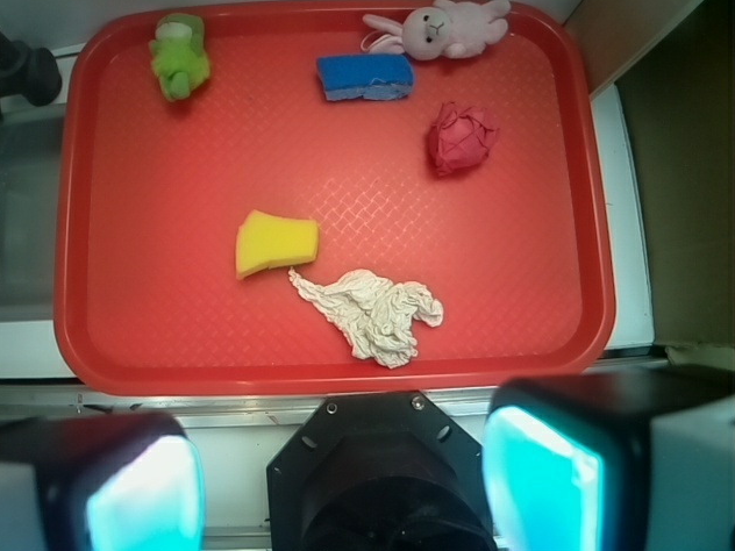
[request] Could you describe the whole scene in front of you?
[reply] I'm looking down at a red tray with a green plush toy, a pale plush bunny, a blue sponge, a yellow sponge, a crumpled reddish-pink ball and a crumpled off-white cloth-like item spread across it. My dark gripper parts, with bright cyan patches, are at the bottom of the view. Around the tray there are white and grey surfaces, and a brown panel is on the right.
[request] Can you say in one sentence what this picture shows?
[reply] It shows a red tray seen from above, holding a few small soft toys, sponge pieces and crumpled items, with a dark gripper at the bottom edge.
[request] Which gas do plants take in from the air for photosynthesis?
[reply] Carbon dioxide
[request] depth from camera for the pink plush rabbit @ (x=441, y=28)
Roughly is fine. Use a full sentence.
[reply] The range from the camera to the pink plush rabbit @ (x=441, y=28) is 29 cm.
